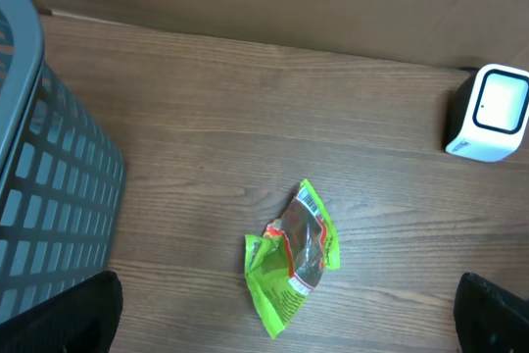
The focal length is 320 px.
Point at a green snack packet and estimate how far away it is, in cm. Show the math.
Location: (290, 254)
Edge pixels: (251, 295), (329, 220)
Size in the image = √((329 − 251)² + (295 − 220)²) = 108 px
Physical size ≈ 14.3 cm
Depth = focal length × physical size ÷ size in the image = 320 × 14.3 ÷ 108 = 42.4 cm
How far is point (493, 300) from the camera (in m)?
0.07
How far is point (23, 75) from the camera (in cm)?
22.4
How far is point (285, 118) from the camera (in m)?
0.51
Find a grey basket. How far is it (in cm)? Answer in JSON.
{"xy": [46, 163], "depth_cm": 27.4}
